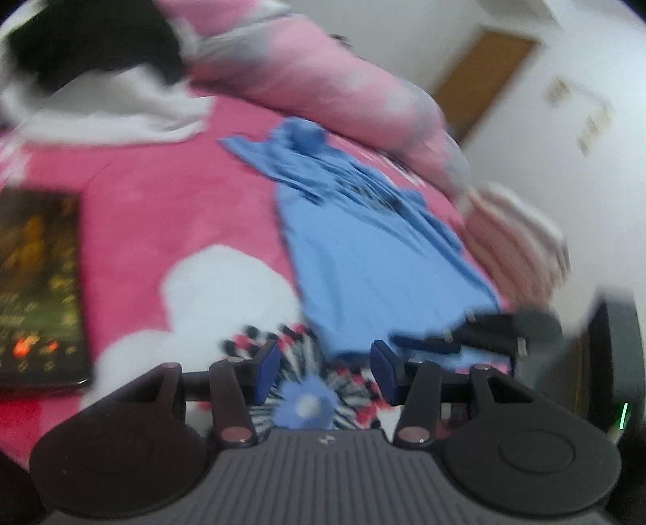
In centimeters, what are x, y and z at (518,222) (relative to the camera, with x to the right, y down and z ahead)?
(47.3, -13.4, 61.9)

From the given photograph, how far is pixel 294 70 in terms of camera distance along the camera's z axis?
56.1cm

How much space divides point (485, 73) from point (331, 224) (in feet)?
8.658

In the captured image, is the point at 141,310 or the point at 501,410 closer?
the point at 501,410

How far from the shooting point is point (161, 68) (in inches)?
11.07

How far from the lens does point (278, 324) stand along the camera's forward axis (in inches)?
8.18

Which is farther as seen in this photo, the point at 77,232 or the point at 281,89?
the point at 281,89

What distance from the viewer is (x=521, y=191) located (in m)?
1.565

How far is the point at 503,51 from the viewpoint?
1703 millimetres

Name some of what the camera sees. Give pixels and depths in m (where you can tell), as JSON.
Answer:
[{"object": "blue T-shirt", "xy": [376, 259], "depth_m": 0.364}, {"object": "pink floral blanket", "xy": [162, 210], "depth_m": 0.218}, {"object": "long pink pillow", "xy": [323, 89], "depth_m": 0.625}, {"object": "phone", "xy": [38, 283]}]

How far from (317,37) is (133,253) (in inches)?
28.71

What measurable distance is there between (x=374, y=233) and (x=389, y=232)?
0.043m

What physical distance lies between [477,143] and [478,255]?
67.24 inches

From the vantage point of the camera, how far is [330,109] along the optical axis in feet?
2.229

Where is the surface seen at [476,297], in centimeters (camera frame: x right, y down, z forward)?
(26.1, 3.4, 47.3)

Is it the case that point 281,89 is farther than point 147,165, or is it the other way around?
point 281,89

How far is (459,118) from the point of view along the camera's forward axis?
207.3 cm

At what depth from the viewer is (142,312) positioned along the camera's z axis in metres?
0.149
